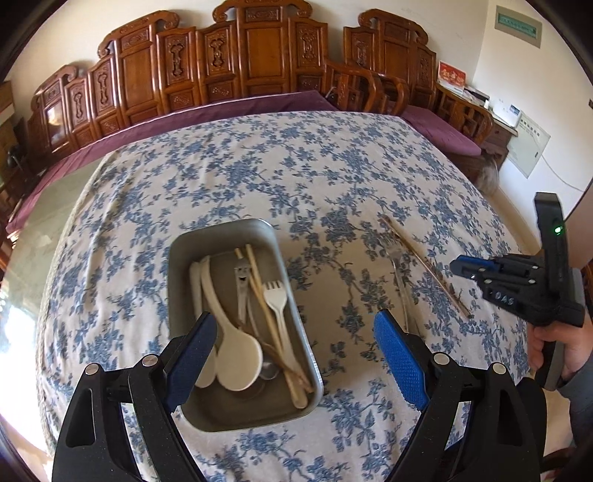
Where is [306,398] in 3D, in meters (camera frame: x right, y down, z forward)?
(0.010, 0.142, 0.189)

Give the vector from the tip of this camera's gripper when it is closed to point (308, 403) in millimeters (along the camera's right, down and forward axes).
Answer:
(12, 112, 56)

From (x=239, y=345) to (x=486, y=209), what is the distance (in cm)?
56.4

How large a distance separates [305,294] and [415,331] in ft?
0.469

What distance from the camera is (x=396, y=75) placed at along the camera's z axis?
1.007 m

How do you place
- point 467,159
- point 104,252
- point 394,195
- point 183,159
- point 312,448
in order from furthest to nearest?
point 467,159 → point 183,159 → point 394,195 → point 104,252 → point 312,448

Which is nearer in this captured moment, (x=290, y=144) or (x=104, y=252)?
(x=104, y=252)

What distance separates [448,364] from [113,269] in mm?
390

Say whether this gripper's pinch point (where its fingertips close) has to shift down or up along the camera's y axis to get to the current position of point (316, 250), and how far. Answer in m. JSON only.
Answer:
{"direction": "up", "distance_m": 0.037}

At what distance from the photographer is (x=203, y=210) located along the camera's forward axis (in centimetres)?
33.6

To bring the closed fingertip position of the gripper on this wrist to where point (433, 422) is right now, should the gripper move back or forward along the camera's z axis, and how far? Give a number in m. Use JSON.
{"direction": "back", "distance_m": 0.090}

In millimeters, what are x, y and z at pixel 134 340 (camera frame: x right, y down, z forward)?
(-198, 107, 213)

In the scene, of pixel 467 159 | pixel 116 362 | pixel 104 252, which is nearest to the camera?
pixel 116 362

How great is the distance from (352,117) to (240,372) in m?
0.691

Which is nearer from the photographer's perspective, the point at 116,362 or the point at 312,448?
the point at 312,448

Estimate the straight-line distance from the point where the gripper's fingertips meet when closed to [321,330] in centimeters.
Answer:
12.3

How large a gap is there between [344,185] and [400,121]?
49.2 centimetres

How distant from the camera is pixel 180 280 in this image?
23.9 centimetres

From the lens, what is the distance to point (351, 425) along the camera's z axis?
0.177 m

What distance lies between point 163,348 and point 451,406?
0.879ft

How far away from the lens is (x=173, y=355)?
0.255ft

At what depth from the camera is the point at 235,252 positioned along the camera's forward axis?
28.7 centimetres

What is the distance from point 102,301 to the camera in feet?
0.763

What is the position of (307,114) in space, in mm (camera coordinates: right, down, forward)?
(34, -405, 580)

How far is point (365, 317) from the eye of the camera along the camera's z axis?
0.817 ft

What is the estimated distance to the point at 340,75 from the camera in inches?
32.26
